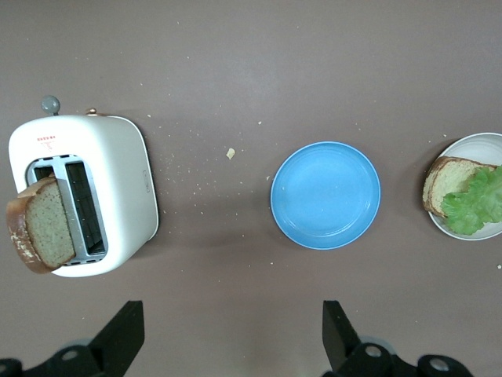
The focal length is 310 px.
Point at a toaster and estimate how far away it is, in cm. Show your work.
Pixel: (95, 152)
Edges: (69, 115), (104, 272)
Size in pixels = √((104 − 69)² + (272 − 115)²) = 161 px
True size ≈ 21.5 cm
Distance = focal length × true size / size in pixels = 310 × 21.5 / 161 = 41.4 cm
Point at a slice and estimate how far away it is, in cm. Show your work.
Pixel: (37, 221)
Edges: (28, 187), (49, 271)
Size in pixels = √((49 − 28)² + (271 − 187)²) = 87 px
True size ≈ 10.4 cm
Distance = focal length × true size / size in pixels = 310 × 10.4 / 87 = 37.1 cm
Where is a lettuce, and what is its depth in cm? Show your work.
Pixel: (471, 208)
Edges: (471, 177), (471, 234)
Size in pixels = 234 − 177 = 57 px
True size ≈ 10.2 cm
Distance = focal length × true size / size in pixels = 310 × 10.2 / 57 = 55.5 cm
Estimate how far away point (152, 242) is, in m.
0.583
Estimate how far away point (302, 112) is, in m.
0.540
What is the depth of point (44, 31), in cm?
50.9
